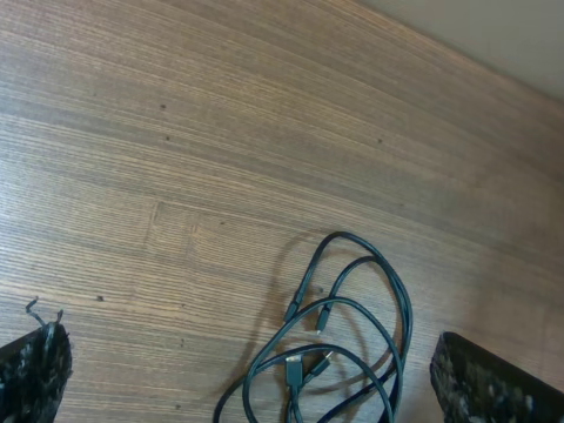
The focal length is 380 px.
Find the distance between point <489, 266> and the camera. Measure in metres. Approx. 0.462 metres
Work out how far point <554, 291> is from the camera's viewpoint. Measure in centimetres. Approx. 49.8 centimetres
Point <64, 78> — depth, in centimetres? Approx. 30.4 centimetres
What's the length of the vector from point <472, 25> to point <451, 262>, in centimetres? Approx. 27.4 centimetres
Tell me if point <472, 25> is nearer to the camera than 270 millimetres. No
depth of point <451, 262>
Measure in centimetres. Approx. 43.9 centimetres
